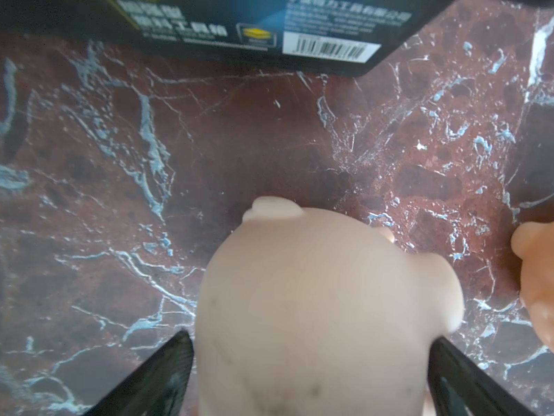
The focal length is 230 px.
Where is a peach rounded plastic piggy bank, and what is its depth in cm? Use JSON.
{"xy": [325, 311], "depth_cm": 7.0}
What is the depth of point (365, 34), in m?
0.092
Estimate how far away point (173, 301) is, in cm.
15.4
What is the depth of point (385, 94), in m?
0.152
